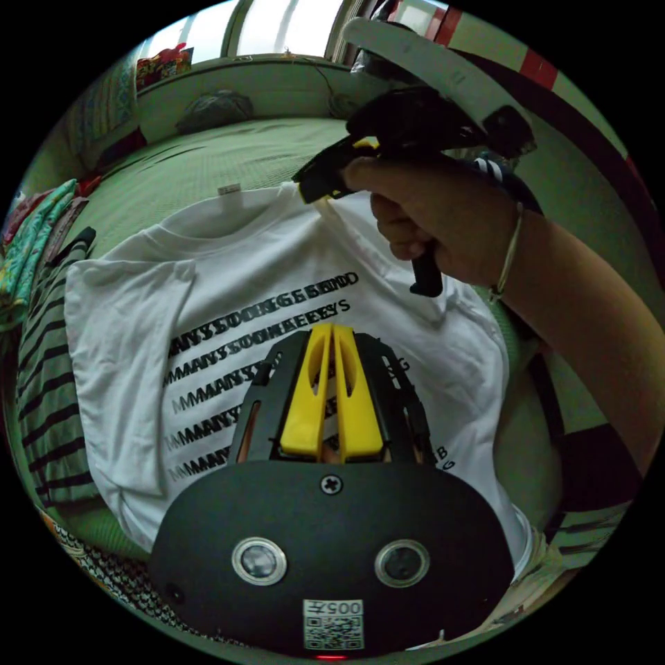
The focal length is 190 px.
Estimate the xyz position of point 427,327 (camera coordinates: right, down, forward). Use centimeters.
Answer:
(10.6, -1.2, 21.1)

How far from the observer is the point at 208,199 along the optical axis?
17.5 centimetres

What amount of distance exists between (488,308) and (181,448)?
1.348ft

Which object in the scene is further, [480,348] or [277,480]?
[480,348]

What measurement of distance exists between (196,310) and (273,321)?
0.273 ft

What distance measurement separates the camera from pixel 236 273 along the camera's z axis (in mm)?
189

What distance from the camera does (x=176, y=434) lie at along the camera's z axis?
0.423 ft

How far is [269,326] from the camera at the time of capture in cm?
18.1

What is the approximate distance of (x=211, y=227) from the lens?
0.627 feet

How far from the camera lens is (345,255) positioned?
230 millimetres

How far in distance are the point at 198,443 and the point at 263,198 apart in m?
0.295

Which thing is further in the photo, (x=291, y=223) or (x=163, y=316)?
(x=291, y=223)

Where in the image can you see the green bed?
(208, 156)

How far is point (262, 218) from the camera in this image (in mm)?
222

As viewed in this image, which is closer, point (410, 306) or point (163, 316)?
point (163, 316)

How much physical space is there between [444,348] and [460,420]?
8.5 cm

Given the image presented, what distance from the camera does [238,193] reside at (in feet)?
0.627

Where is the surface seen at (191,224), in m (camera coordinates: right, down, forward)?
(-0.177, -0.140, 0.175)
